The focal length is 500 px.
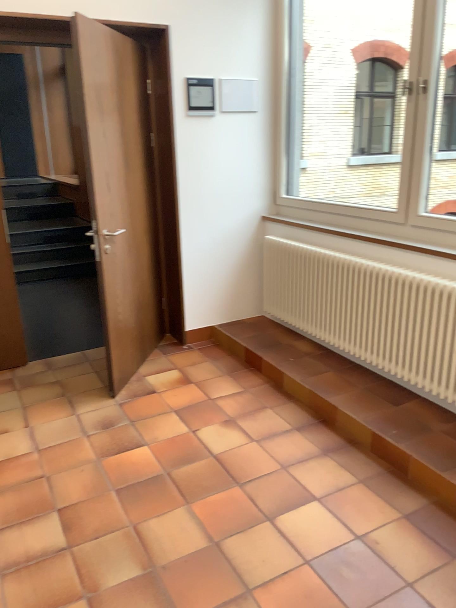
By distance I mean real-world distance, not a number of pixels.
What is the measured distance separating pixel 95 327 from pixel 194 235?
115cm

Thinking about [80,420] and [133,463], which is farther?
[80,420]

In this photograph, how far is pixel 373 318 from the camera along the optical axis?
2863 mm

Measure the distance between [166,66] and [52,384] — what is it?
7.32 ft

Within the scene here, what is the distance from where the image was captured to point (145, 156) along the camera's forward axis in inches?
145

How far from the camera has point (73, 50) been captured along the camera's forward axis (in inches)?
112

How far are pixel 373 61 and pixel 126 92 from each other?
7.38 ft

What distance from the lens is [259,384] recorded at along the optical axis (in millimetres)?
3248

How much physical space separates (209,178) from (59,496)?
2.32 m

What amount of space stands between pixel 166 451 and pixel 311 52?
3.05 meters

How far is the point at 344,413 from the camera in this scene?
2.65 m

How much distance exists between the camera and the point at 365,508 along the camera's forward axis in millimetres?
2117

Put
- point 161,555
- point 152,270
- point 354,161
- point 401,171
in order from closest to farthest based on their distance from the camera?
point 161,555 → point 401,171 → point 152,270 → point 354,161

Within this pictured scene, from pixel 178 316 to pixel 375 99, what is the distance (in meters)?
2.52

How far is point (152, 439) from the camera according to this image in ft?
8.66

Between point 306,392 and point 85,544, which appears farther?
point 306,392

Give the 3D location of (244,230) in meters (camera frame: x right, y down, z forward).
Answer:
(0.14, -0.52, 3.90)

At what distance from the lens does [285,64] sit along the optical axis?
12.1ft

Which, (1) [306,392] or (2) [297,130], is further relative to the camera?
(2) [297,130]

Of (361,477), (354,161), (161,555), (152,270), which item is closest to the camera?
(161,555)

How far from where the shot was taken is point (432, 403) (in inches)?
105

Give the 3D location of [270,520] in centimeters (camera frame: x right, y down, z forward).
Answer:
(18, 91, 206)

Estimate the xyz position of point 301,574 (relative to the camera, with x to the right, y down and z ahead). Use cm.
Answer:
(27, 99, 179)
